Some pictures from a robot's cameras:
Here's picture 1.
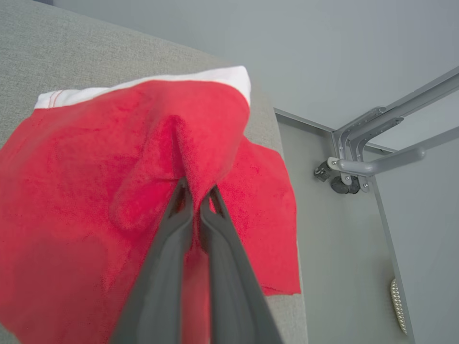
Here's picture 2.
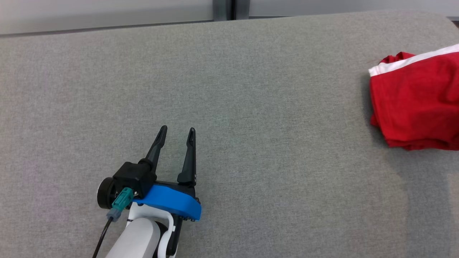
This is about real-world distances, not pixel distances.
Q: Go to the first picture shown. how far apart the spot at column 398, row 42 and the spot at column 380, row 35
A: 55 millimetres.
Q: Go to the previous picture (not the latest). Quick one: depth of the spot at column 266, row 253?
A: 210 millimetres.
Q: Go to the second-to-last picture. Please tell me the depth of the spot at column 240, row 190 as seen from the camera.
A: 208 millimetres.
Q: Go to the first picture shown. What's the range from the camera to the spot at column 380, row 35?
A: 608 millimetres.
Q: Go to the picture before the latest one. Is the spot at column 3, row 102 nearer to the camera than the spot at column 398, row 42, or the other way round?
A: The spot at column 3, row 102.
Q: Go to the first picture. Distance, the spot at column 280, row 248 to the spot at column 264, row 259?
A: 21 millimetres.
